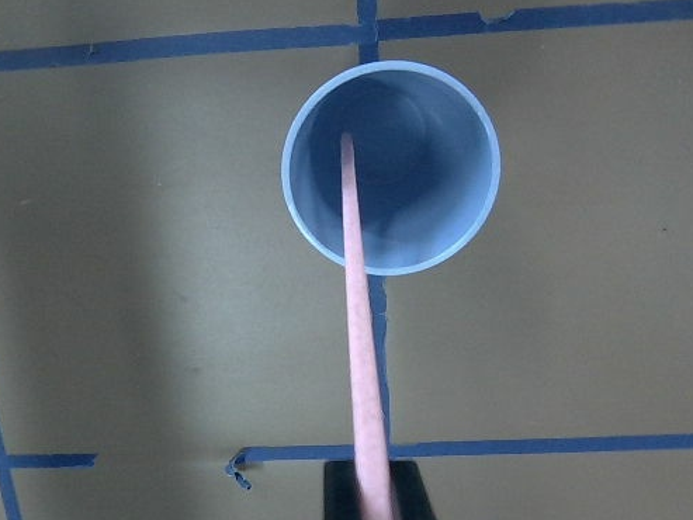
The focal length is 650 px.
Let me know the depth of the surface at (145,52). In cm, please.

32.6 cm

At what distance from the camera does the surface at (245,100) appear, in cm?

33.2 cm

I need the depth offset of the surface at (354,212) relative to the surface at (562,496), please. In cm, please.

-15.6 cm

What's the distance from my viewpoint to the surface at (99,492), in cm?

40.7 cm

